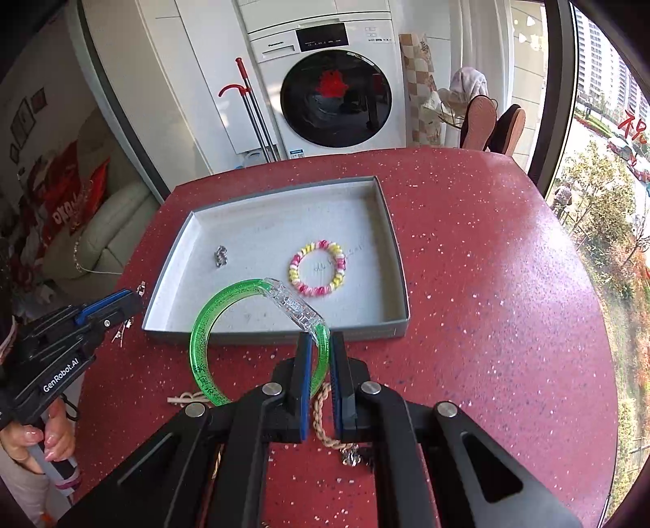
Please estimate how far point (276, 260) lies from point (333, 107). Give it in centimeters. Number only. 97.5
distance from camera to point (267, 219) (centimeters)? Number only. 34.7
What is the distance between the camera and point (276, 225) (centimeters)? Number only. 33.4
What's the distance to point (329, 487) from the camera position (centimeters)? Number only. 15.2
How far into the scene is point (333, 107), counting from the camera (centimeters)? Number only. 92.5
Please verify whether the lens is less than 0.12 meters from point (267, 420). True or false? true
